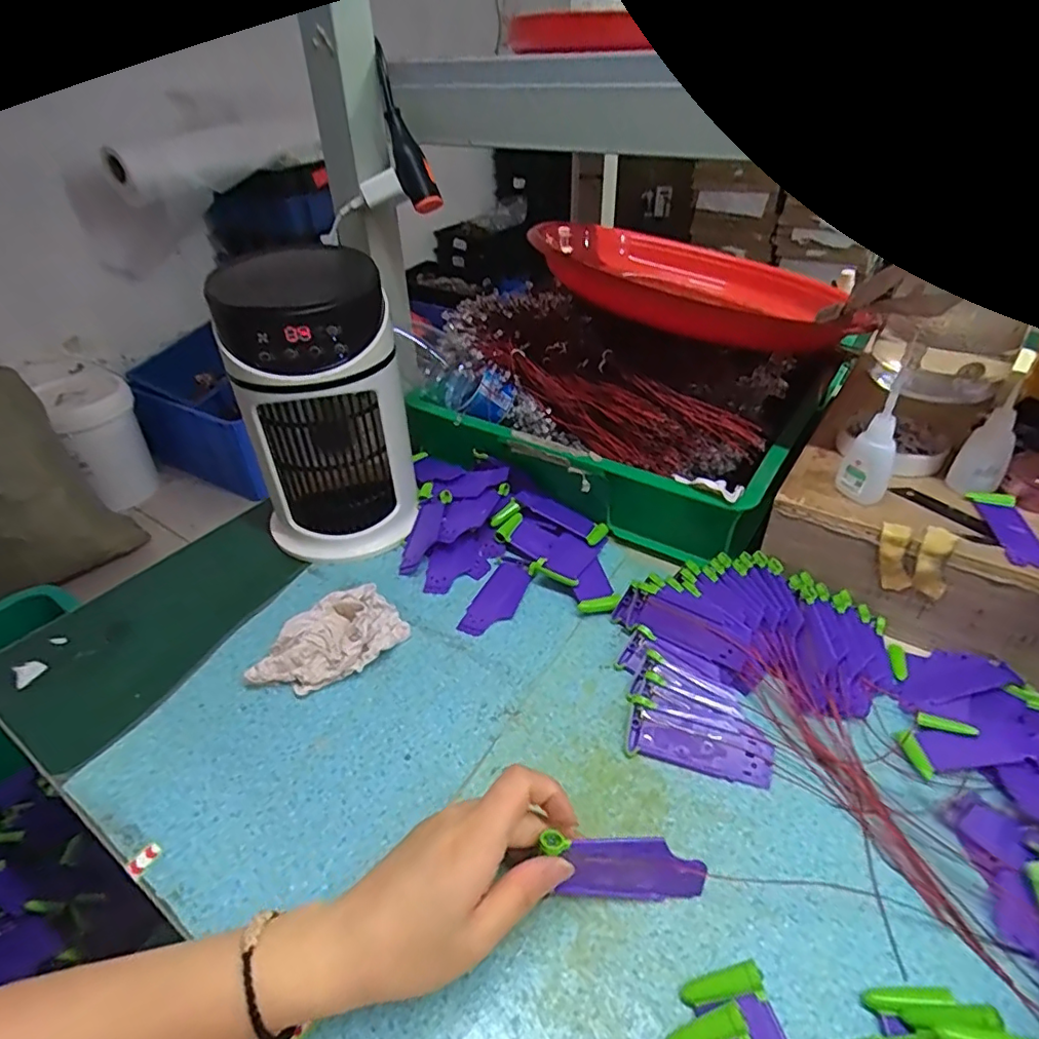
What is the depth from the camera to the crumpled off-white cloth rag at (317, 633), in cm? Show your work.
Edge pixels: (249, 685), (386, 599)
Physical size across the line of sight: about 12.2 cm
Apparent size = sqrt((386 - 249)^2 + (685 - 599)^2) = 162 px
Focal length: about 590 px
Distance = focal length * physical size / apparent size = 590 * 12.2 / 162 = 44.4 cm
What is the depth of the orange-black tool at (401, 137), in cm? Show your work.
Edge pixels: (374, 38), (442, 206)
Physical size across the line of sight: about 14.3 cm
Apparent size = sqrt((442 - 374)^2 + (206 - 38)^2) = 181 px
Distance = focal length * physical size / apparent size = 590 * 14.3 / 181 = 46.6 cm
